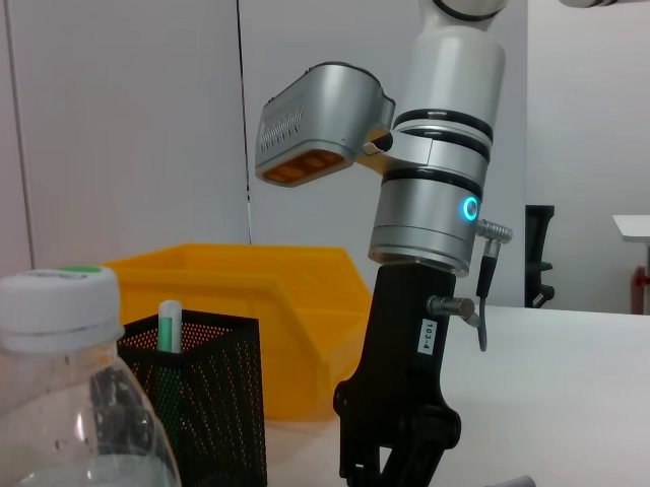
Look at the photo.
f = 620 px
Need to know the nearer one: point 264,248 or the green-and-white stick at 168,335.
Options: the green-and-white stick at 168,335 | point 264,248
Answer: the green-and-white stick at 168,335
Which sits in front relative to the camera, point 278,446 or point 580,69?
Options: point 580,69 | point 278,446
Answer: point 278,446
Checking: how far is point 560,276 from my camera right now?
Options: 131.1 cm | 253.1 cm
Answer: 253.1 cm
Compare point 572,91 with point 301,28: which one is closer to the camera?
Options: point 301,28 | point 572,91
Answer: point 301,28
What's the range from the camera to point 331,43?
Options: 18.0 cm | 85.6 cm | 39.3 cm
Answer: 85.6 cm
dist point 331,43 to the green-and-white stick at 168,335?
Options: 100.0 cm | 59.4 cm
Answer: 59.4 cm
